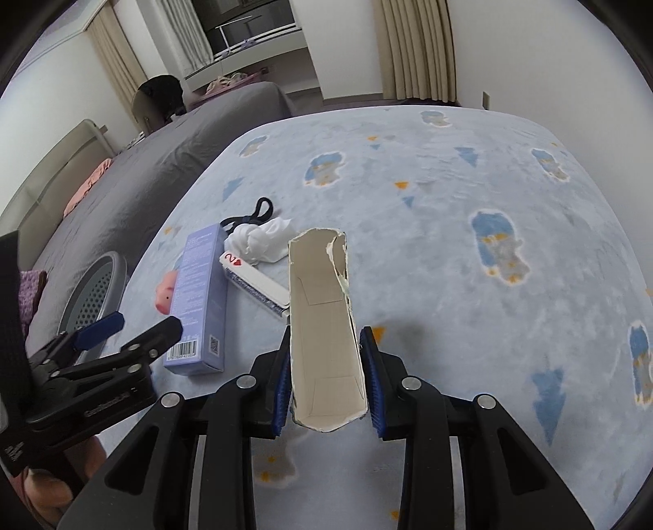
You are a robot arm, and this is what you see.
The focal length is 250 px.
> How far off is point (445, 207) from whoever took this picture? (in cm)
Roughly 22.4 cm from the viewpoint.
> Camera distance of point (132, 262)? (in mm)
I'd estimate 499 mm.
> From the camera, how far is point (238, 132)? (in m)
Close to 0.789 m.
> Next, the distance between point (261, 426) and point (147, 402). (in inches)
They're about 3.0 in apart.
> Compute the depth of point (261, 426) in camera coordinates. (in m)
It's roughly 0.063 m from the lens.
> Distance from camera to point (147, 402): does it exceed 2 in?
Yes.
